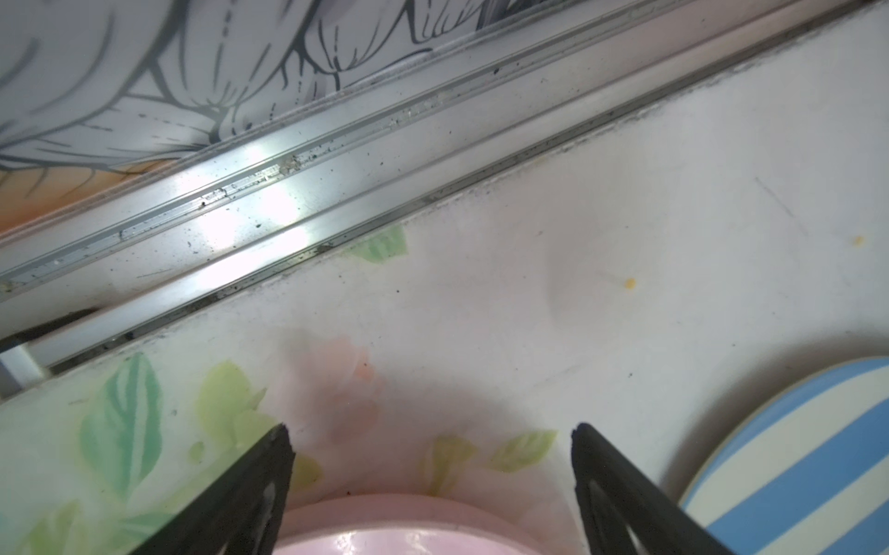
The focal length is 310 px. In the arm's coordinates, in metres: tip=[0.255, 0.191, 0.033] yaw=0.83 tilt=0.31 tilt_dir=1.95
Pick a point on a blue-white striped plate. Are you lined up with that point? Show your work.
Blue-white striped plate: at (788, 492)
Spot straight below the gripper: (425, 392)
Gap right in the picture ≈ 0.183 m
Gap up in the picture ≈ -0.065 m
Picture right, in the arm's axes = (cos(yaw), sin(yaw)) = (cos(0.83), sin(0.83)) = (0.675, 0.738)
Picture up, in the arm's axes = (-sin(yaw), cos(yaw)) = (-0.738, 0.675)
Move = gap right × picture right + gap up × picture up = 0.183 × (0.675, 0.738) + (-0.065) × (-0.738, 0.675) = (0.171, 0.091) m
New position = tip + move = (0.255, 0.191) + (0.171, 0.091) = (0.426, 0.282) m
Length of the move = √(0.171² + 0.091²) = 0.194 m
Lined up (within 0.02 m)? 0.194 ≥ 0.02, so no
